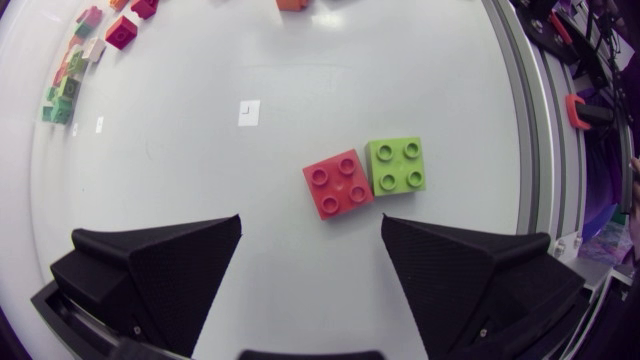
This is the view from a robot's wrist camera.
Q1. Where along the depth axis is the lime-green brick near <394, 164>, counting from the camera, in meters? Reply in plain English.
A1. From where the picture was taken, the lime-green brick near <394, 164> is about 0.12 m away.

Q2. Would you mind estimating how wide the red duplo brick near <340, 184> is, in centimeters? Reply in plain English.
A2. The real-world width of the red duplo brick near <340, 184> is close to 3 cm.

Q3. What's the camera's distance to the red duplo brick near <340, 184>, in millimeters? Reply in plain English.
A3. From where the picture was taken, the red duplo brick near <340, 184> is about 122 mm away.

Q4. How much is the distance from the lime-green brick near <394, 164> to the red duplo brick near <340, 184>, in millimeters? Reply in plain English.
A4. The segment joining the lime-green brick near <394, 164> and the red duplo brick near <340, 184> has a length of 32 mm.

